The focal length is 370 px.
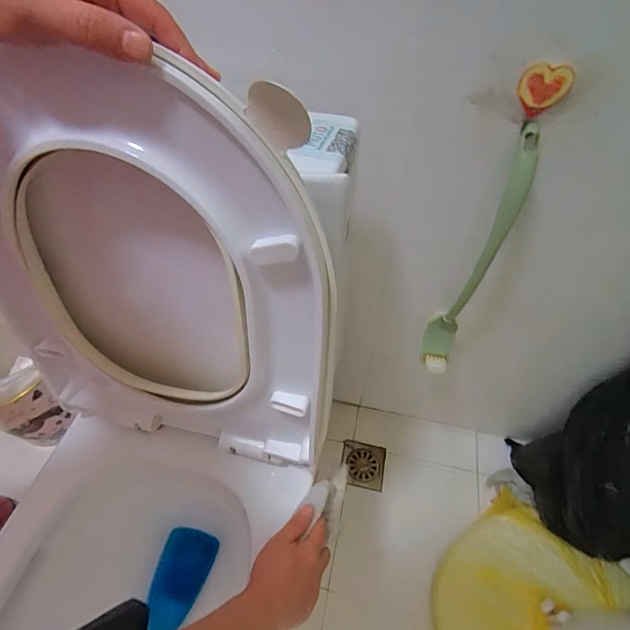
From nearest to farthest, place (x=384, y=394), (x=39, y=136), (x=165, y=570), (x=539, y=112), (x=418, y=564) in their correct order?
(x=39, y=136) → (x=539, y=112) → (x=165, y=570) → (x=418, y=564) → (x=384, y=394)

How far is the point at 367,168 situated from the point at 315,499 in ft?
1.485

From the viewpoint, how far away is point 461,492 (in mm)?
822

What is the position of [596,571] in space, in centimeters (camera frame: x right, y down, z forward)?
(55.7, 50.7, 73.7)

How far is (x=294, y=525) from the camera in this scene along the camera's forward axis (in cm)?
44.1

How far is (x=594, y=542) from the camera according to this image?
69.1 centimetres

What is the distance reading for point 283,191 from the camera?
10.03 inches

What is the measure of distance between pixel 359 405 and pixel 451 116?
2.360 feet

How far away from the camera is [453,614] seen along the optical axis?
27.32 inches

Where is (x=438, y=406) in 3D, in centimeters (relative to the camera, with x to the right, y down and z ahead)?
(29.4, 21.7, 88.6)

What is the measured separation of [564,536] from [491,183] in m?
0.717

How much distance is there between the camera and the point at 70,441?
0.537 meters

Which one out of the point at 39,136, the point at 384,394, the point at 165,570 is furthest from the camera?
the point at 384,394

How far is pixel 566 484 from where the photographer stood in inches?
27.06

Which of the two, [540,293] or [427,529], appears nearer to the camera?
[540,293]

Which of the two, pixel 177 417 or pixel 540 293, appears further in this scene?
pixel 540 293

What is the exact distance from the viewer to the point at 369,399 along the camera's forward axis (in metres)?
0.945

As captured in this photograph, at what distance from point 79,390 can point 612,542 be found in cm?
91.2

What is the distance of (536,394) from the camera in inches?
29.49

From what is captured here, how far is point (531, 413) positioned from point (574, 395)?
110 mm

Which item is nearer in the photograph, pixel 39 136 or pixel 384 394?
pixel 39 136

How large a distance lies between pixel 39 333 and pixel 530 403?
857 millimetres

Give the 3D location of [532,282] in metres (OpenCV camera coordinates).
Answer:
(0.339, -0.051, 0.581)
